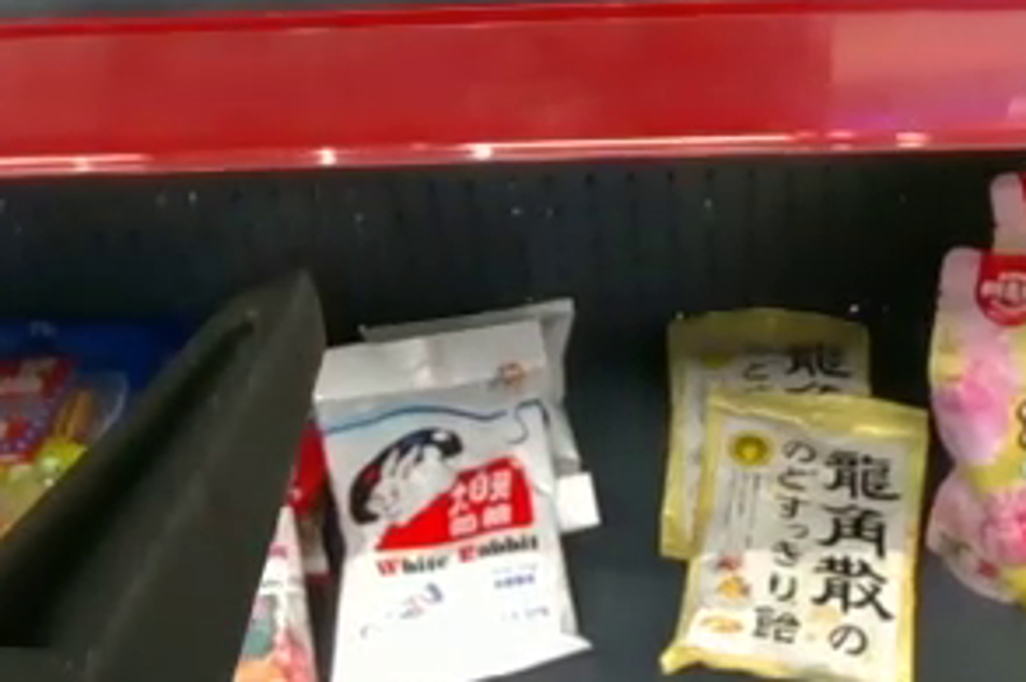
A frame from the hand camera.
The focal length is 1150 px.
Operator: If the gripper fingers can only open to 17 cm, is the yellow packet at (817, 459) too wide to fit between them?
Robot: nope
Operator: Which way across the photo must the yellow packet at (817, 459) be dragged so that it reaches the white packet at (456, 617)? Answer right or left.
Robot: left
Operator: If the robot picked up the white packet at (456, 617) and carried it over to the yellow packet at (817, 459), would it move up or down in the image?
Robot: up
